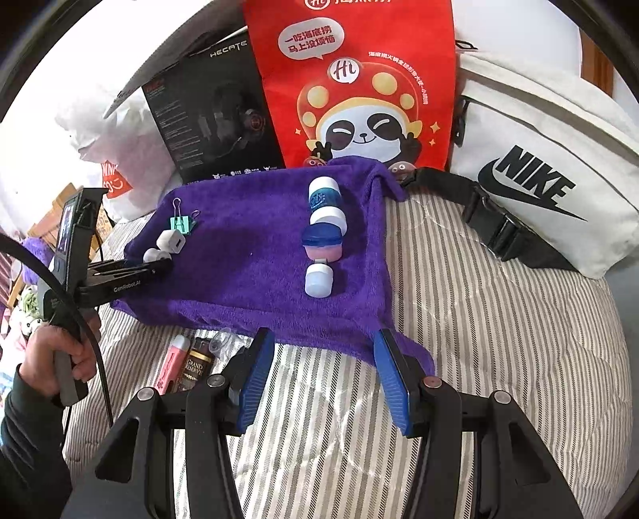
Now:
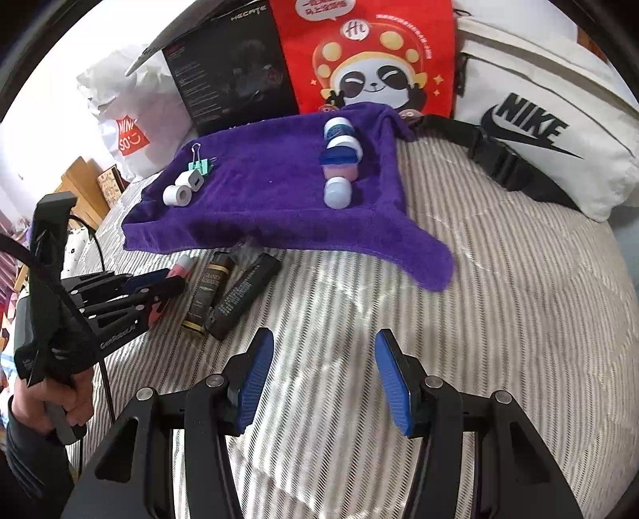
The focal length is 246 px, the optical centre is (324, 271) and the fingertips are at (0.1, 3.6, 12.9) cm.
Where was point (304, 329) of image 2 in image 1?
[284, 427]
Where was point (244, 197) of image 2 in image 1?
[224, 271]
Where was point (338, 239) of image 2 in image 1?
[317, 338]
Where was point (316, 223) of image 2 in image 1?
[295, 323]
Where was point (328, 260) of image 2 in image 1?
[307, 356]
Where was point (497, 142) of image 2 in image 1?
[496, 208]
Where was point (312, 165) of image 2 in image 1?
[295, 236]
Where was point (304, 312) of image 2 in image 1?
[284, 411]
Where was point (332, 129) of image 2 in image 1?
[316, 194]
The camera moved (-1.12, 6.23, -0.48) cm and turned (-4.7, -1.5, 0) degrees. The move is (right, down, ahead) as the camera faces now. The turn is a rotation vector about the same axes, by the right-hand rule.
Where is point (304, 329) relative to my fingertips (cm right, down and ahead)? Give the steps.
In image 1: (284, 427)
Lens distortion: too large to triangulate
Depth ≈ 16.8 cm
Right of the camera = (x - centre x) * depth / focal length = (304 - 324) * 16.8 / 246 = -1.4 cm
Down from the camera = (y - centre y) * depth / focal length = (329 - 271) * 16.8 / 246 = 4.0 cm
Offset = (right, down, depth) - fingertips = (-1.4, 4.0, 16.8) - (0.1, 3.6, 12.9) = (-1.5, 0.4, 3.9) cm
Is that point where the fingertips would close? no
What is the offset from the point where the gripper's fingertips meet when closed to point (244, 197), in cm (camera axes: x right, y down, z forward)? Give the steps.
In image 1: (224, 271)
Lens distortion: too large to triangulate
Depth ≈ 26.0 cm
Right of the camera ≈ -9.1 cm
Down from the camera ≈ -8.4 cm
Offset = (right, down, depth) - fingertips = (-9.1, -8.4, 26.0) - (0.1, 3.6, 12.9) = (-9.2, -12.0, 13.1) cm
Is that point where the fingertips would close? no
